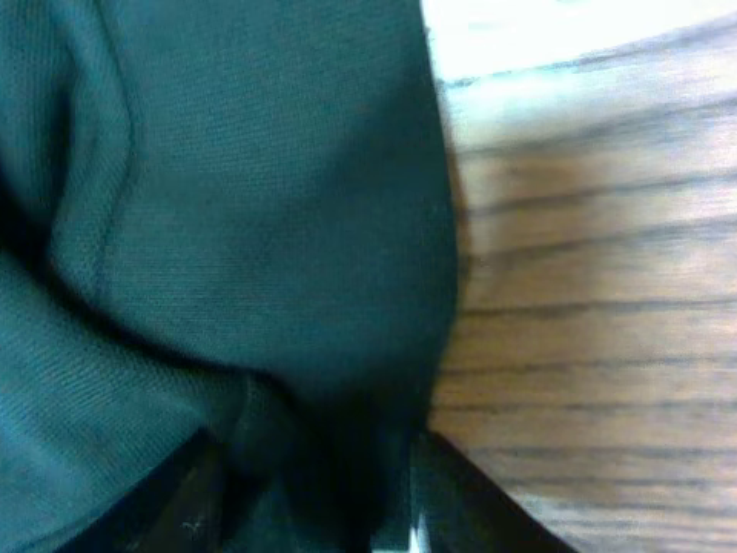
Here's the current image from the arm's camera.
> Find the distance between the spot at (x=57, y=198) and the camera. Answer in m. A rough figure will do. Format: JSON
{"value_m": 0.09}
> Estimate the distance from the camera to the spot at (x=395, y=201). Answer in m. A rough figure will do. Format: JSON
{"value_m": 0.09}
> From this vantage point, how far off is the spot at (x=610, y=410) in m? A rough figure will do. Format: JSON
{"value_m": 0.09}
